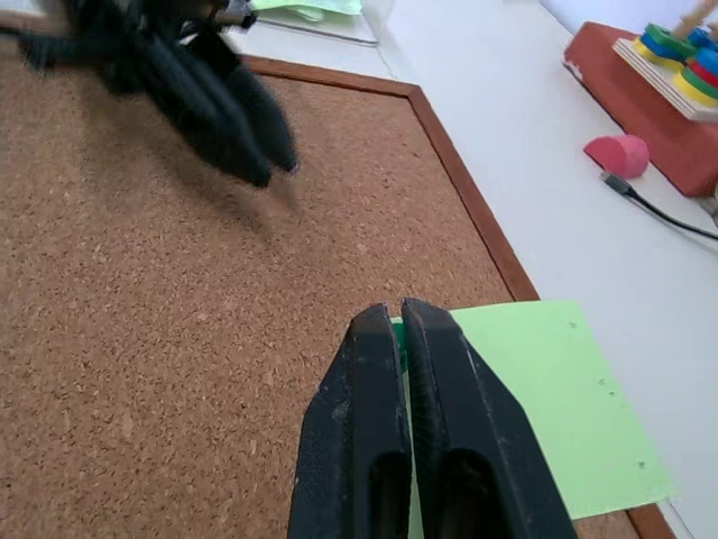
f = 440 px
Q1. Can you tell how far the point at (662, 145) is from the camera in millimeters? Just the number.
A1. 437

Q2. So is the point at (252, 147) further from the camera than 300 mm, would you say? Answer yes or no.
A2. No.

Q3. How far away from the viewer does the point at (37, 463) sit in millimeters? Just the number.
A3. 127

Q4. Is the point at (333, 279) less than 90 mm from the camera? Answer yes or no.
A4. No.

Q5. How far away from the viewer does the point at (603, 506) sit in millimeters? Just the number.
A5. 98

